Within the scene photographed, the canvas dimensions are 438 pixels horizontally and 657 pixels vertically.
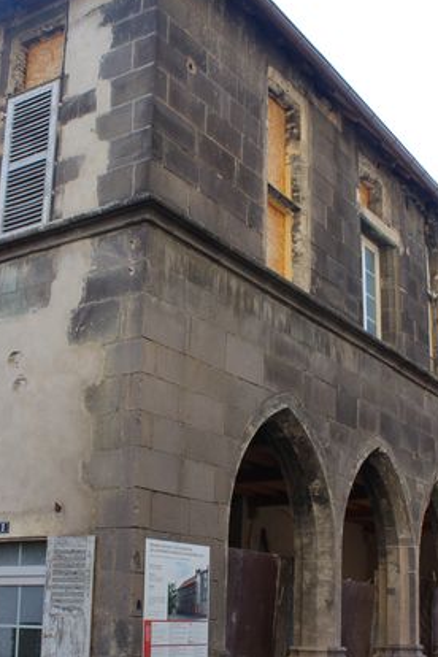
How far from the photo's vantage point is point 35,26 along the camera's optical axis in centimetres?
936

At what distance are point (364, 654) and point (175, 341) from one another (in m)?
5.47

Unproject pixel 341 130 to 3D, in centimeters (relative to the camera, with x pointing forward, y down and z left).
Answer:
(1141, -226, -142)

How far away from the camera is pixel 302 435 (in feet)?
30.8

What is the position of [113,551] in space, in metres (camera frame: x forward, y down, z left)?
(7.06, 1.63, 0.77)

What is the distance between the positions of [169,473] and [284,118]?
15.3 ft

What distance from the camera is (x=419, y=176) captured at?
42.4 feet

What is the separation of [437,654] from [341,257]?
577 centimetres

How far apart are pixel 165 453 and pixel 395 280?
5.81 meters

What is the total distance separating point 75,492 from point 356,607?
515cm

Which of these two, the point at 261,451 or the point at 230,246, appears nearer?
the point at 230,246

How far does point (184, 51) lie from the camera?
8.61m

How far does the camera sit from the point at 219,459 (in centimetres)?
806

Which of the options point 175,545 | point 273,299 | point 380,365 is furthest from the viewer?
point 380,365

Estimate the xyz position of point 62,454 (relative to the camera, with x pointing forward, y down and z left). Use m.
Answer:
(7.64, 0.99, 1.23)

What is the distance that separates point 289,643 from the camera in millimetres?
9749

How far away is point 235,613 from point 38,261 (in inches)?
151

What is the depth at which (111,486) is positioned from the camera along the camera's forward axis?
7.22m

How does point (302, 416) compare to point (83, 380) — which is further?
point (302, 416)

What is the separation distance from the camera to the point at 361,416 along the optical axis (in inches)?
416

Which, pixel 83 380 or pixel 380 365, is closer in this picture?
pixel 83 380

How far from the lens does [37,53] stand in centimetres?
946

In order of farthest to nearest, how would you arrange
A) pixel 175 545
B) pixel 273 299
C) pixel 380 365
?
1. pixel 380 365
2. pixel 273 299
3. pixel 175 545
